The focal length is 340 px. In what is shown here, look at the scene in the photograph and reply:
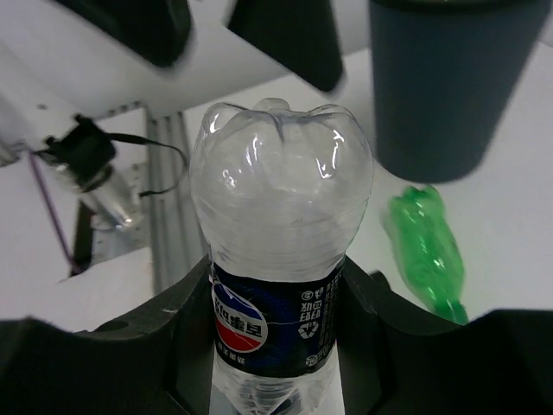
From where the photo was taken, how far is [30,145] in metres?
0.419

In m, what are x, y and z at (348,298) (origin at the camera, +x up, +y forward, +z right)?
(-0.025, 0.094, 0.019)

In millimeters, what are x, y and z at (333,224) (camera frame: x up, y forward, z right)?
(-4, 95, 15)

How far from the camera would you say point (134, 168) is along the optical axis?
2.013ft

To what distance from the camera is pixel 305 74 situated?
0.164 meters

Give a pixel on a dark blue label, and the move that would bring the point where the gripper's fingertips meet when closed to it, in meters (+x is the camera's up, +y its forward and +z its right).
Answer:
(275, 312), offset (-0.006, -0.053, 0.000)

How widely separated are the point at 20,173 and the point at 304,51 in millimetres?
751

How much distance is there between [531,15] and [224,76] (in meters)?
0.630

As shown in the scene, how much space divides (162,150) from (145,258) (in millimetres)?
251

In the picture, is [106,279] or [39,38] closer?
[106,279]

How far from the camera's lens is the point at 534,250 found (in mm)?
388

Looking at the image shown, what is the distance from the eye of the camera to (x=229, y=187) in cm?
9.2

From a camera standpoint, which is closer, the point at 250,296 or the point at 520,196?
the point at 250,296

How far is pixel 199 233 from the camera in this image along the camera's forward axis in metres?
0.499

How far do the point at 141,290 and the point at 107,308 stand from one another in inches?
1.87

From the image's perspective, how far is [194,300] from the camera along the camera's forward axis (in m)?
0.096

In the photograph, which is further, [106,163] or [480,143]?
[106,163]

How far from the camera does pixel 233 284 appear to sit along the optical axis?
94 millimetres
